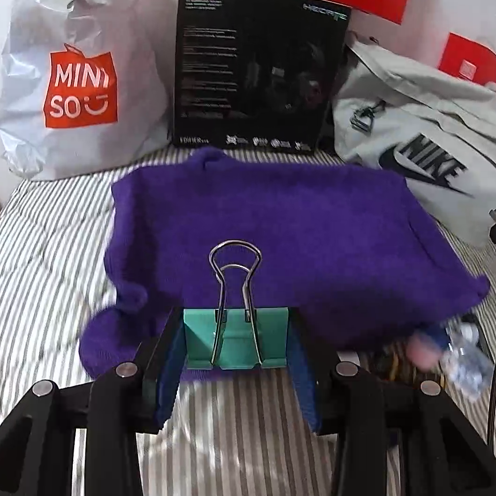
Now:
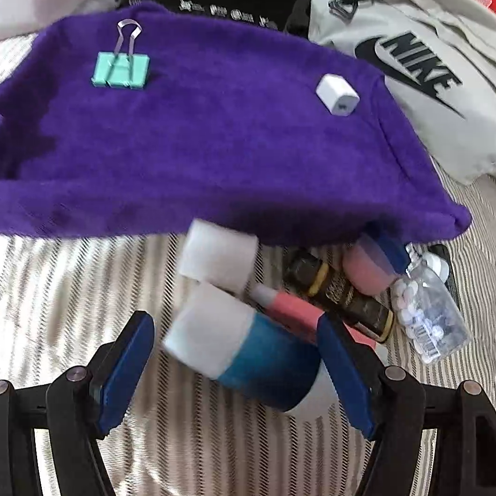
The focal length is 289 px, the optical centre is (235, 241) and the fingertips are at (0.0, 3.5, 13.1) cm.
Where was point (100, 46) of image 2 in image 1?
[179, 197]
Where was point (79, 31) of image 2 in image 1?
[157, 184]
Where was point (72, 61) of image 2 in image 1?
[159, 215]
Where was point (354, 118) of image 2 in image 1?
[390, 228]
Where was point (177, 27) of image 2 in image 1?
[241, 175]
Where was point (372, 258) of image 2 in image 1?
[424, 343]
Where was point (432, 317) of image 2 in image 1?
[471, 369]
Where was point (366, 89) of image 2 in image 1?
[396, 199]
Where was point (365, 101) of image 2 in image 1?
[396, 210]
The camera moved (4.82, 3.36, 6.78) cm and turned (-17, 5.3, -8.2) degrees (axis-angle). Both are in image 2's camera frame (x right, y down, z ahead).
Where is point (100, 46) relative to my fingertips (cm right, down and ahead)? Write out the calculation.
In image 1: (179, 197)
Lens distortion: too large to triangulate
Depth: about 18.9 cm
Right of the camera: about -11.8 cm
Down from the camera: about -17.0 cm
Offset = (right, down, depth) - fingertips = (-11.8, -17.0, 18.9) - (0.0, 3.5, 13.1) = (-11.8, -20.5, 5.8) cm
Between the fingers? no
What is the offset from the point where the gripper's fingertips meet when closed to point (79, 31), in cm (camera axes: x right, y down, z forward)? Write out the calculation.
In image 1: (157, 184)
Lens distortion: too large to triangulate
Depth: about 17.6 cm
Right of the camera: about -13.9 cm
Down from the camera: about -18.6 cm
Offset = (right, down, depth) - fingertips = (-13.9, -18.6, 17.6) - (0.0, 3.5, 13.1) = (-13.9, -22.1, 4.5) cm
Between the fingers? no
